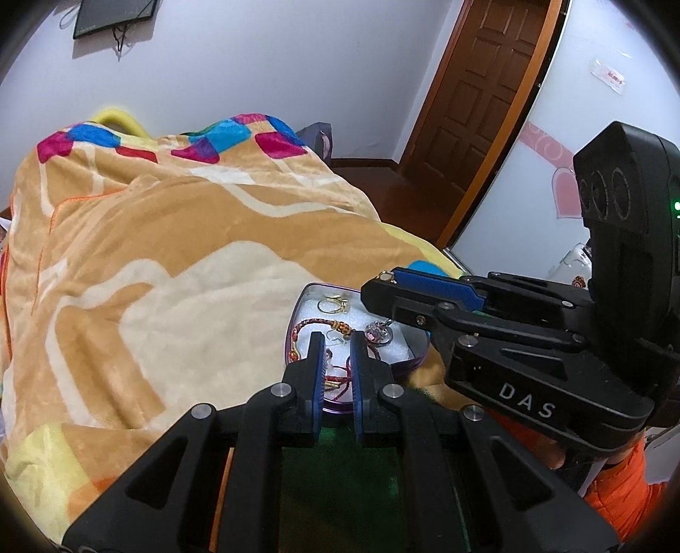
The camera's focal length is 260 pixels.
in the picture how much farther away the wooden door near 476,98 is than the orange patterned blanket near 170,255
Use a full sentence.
Along the depth axis, the wooden door near 476,98 lies beyond the orange patterned blanket near 170,255 by 111.8 cm.
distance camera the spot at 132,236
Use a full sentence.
From where the picture was taken, the spot at 132,236 is about 18.7 cm away.
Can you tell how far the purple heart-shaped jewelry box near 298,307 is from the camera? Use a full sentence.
In camera coordinates, the purple heart-shaped jewelry box near 298,307 has a depth of 17.7 cm.
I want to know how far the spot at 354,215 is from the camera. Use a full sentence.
In this image, the depth of the spot at 354,215 is roughly 33.5 cm.
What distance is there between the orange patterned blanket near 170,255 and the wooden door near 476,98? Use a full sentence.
In the real scene, the orange patterned blanket near 170,255 and the wooden door near 476,98 are separated by 196.2 cm, point to point.
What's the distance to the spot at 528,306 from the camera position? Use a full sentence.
The depth of the spot at 528,306 is 11.2 cm.
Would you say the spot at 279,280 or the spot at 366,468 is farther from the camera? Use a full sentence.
Of the spot at 279,280 and the spot at 366,468, the more remote from the camera is the spot at 279,280.
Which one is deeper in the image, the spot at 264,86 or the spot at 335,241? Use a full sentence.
In terms of distance to the camera, between the spot at 335,241 and the spot at 264,86 the larger belongs to the spot at 264,86.
